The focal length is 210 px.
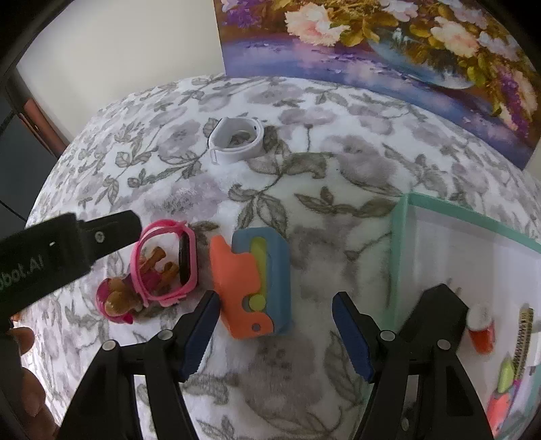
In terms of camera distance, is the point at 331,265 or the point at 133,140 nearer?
the point at 331,265

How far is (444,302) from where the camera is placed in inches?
3.64

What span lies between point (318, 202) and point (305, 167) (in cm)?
3.3

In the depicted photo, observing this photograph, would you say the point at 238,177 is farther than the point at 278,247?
Yes

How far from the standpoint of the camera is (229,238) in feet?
0.516

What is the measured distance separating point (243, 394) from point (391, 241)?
0.154 meters

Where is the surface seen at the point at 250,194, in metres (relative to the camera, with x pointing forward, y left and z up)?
(0.170, 0.020, 0.037)

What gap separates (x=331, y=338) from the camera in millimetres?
122

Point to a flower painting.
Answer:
[388,44]

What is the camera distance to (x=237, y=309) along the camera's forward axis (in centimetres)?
11.7

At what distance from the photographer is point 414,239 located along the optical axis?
0.136 meters

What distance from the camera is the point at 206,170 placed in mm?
187

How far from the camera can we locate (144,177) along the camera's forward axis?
0.198m

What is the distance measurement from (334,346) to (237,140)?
0.206 metres

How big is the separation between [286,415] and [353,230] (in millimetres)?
143

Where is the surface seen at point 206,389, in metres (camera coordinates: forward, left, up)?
(0.115, 0.049, -0.108)

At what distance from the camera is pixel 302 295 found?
135mm

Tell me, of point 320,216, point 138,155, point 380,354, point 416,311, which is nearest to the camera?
point 380,354
